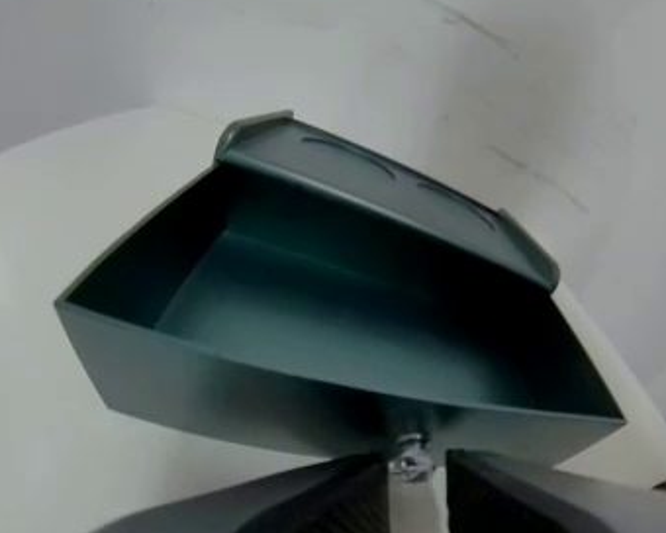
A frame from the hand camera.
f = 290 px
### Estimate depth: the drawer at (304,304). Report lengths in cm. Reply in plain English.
About 17.0 cm.

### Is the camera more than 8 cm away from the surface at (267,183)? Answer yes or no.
Yes.

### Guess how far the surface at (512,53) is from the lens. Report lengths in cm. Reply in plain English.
That's 36.1 cm.

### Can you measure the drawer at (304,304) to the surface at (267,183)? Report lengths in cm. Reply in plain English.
It's about 7.2 cm.

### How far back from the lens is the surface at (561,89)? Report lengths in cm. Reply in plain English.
It's 36.8 cm away.

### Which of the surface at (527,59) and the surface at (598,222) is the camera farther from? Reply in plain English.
Farther: the surface at (598,222)

